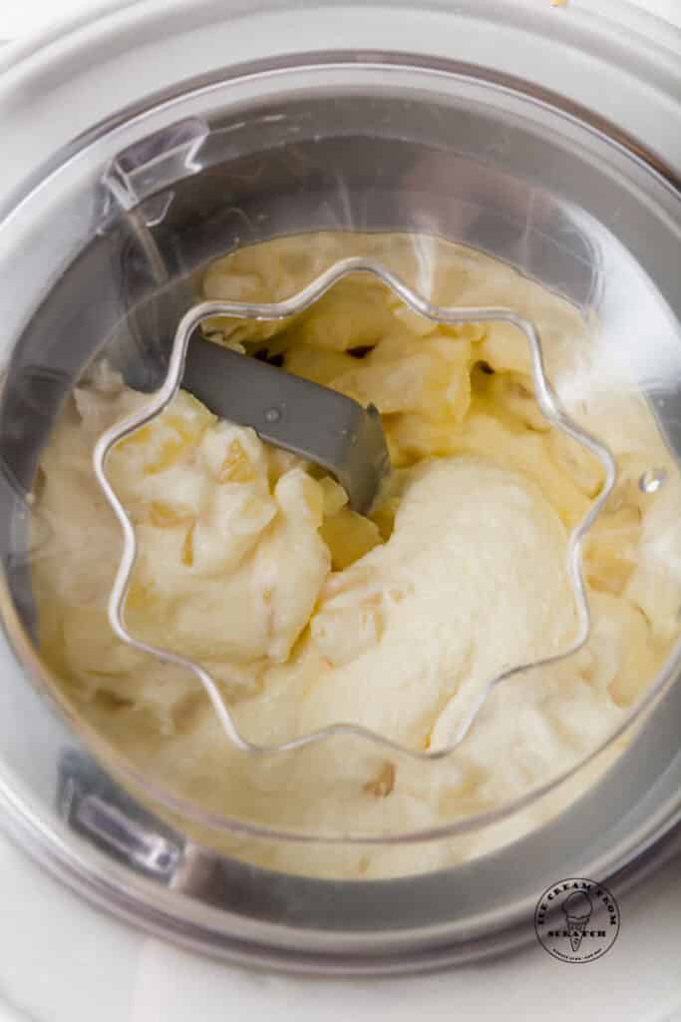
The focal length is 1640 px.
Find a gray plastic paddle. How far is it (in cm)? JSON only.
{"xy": [292, 415], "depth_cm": 41.4}
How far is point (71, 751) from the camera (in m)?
0.38
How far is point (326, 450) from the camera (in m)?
0.41
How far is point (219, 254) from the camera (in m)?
0.40
